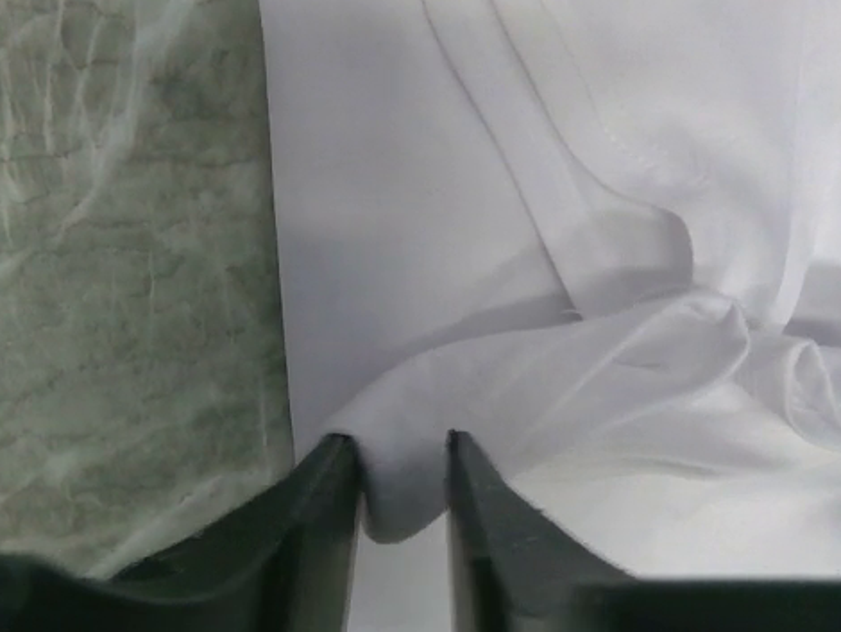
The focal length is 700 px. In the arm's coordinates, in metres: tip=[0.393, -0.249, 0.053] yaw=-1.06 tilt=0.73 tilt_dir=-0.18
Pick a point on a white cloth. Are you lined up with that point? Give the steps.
White cloth: at (621, 145)
Going straight down, the gripper lands at: (341, 391)
Gap right in the image ~ 0.086 m
Gap up in the image ~ 0.058 m
Image right, in the arm's axes = (cos(yaw), sin(yaw)) = (cos(-1.06), sin(-1.06)) = (0.489, -0.872)
Image up, in the arm's axes = (-sin(yaw), cos(yaw)) = (0.872, 0.489)
Move = gap right * image right + gap up * image up = 0.086 * (0.489, -0.872) + 0.058 * (0.872, 0.489) = (0.093, -0.047) m
Target = tip + move = (0.393, -0.249) + (0.093, -0.047) = (0.486, -0.296) m
Length of the move = sqrt(0.093**2 + (-0.047)**2) = 0.104 m
Lined up (within 0.02 m)? 0.104 >= 0.02, so no
